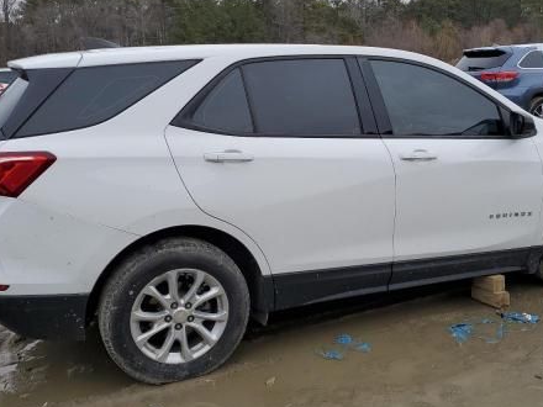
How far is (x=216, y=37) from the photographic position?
56.5 m

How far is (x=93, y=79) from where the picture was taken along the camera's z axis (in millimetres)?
3365

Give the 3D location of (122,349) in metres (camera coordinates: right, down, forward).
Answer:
(-0.73, 0.72, 3.35)

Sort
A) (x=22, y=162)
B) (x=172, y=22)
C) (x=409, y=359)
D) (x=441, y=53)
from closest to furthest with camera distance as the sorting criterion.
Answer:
1. (x=22, y=162)
2. (x=409, y=359)
3. (x=441, y=53)
4. (x=172, y=22)

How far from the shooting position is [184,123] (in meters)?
3.41

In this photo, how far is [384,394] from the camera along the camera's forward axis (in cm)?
333

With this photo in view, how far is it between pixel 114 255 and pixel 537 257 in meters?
2.76

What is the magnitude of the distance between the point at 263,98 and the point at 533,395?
2.04 m

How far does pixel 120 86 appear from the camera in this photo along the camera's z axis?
11.1ft

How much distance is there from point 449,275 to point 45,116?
2477 mm

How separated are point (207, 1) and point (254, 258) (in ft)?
207

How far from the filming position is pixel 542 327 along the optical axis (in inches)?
159

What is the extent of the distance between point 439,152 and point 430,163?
11 cm

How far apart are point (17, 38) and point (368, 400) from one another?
69.6 meters

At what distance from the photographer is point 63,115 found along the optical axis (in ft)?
10.8

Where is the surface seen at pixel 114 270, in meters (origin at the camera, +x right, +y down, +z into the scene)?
(-0.76, 0.33, 3.32)

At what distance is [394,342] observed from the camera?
3.91 m

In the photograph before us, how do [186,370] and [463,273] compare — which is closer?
[186,370]

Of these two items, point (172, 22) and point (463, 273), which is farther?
point (172, 22)

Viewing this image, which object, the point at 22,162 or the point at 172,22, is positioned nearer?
the point at 22,162

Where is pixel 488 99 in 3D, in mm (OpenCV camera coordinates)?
(1356, -653, 4176)

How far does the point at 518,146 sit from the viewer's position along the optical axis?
4.21m

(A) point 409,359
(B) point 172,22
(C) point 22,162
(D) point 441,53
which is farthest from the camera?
(B) point 172,22
